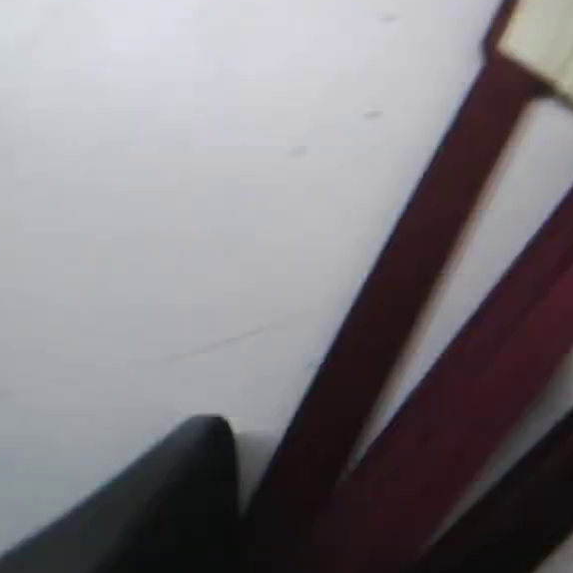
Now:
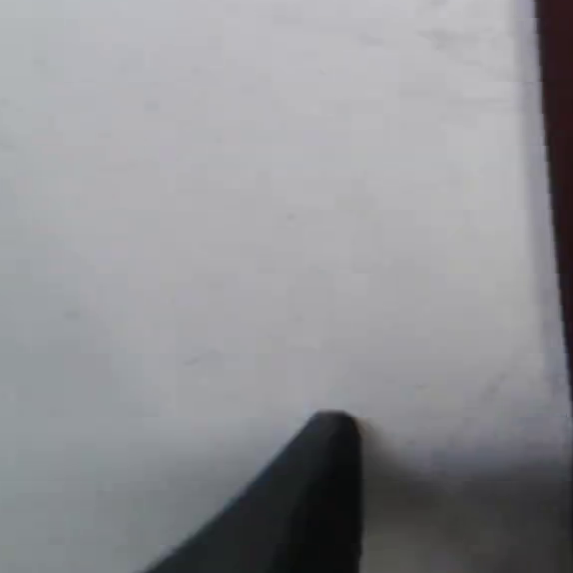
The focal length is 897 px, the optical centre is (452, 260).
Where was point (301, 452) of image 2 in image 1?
on the gripper
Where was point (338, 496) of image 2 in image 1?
on the gripper
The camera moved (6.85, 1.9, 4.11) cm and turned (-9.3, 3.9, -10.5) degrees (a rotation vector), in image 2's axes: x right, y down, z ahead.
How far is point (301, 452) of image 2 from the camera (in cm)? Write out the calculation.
In image 1: it moves with the camera, so can't triangulate
Estimated depth ~ 10.2 cm
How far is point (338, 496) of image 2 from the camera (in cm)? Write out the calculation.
In image 1: it moves with the camera, so can't triangulate
Estimated depth ~ 10.0 cm
